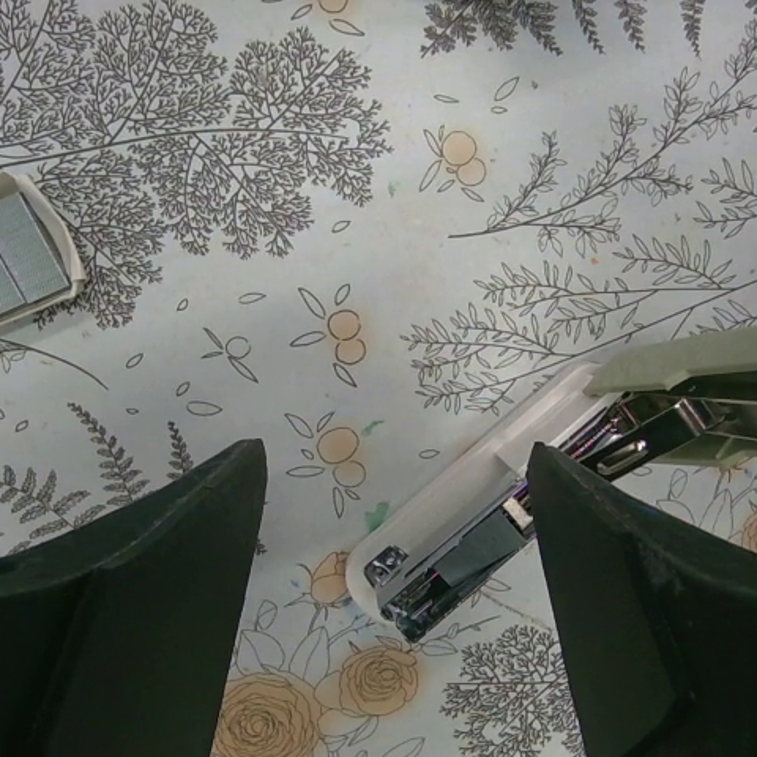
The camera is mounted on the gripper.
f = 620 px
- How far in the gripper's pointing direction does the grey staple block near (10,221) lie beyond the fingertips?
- Approximately 5.3 cm.
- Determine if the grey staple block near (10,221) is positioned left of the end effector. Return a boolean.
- True
